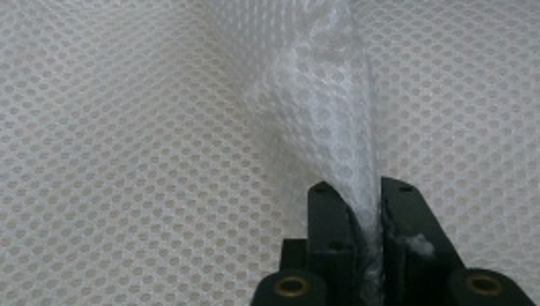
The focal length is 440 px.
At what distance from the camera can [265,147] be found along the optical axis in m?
0.13

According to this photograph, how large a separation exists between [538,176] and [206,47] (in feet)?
0.41

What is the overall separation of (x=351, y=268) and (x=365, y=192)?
2.5cm

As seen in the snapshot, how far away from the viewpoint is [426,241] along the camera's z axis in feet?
0.24

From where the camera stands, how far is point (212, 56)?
0.17 m

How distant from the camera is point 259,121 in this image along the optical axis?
0.13 metres

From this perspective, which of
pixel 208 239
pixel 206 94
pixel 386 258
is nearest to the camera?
pixel 386 258

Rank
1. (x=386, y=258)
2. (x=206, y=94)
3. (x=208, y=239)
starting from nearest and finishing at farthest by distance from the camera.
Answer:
1. (x=386, y=258)
2. (x=208, y=239)
3. (x=206, y=94)

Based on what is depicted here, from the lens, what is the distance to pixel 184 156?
0.15 meters

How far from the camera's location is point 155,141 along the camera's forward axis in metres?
0.15

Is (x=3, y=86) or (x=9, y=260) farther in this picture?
(x=3, y=86)

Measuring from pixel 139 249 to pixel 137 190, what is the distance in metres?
0.02

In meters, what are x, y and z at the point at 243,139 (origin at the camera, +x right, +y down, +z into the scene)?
(-0.008, -0.004, 0.146)

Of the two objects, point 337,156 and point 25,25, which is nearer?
point 337,156

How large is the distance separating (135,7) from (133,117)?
0.05m

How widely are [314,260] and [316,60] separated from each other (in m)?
0.06

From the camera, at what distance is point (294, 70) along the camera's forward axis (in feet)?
0.36

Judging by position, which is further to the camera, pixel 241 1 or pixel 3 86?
pixel 3 86

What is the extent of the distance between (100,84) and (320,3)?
87 mm

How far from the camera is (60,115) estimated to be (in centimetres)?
15.8

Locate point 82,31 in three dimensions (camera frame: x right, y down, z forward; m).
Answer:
(-0.069, -0.045, 0.177)

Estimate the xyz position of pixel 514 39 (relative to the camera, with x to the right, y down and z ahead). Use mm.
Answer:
(93, -43, 161)

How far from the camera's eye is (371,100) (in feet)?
0.36
